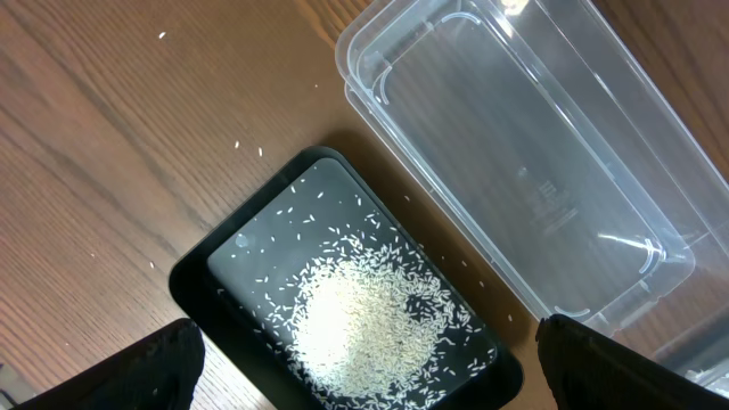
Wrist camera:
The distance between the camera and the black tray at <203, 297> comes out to 33.9 cm.
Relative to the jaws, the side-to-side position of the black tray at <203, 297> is 15.0 cm left.
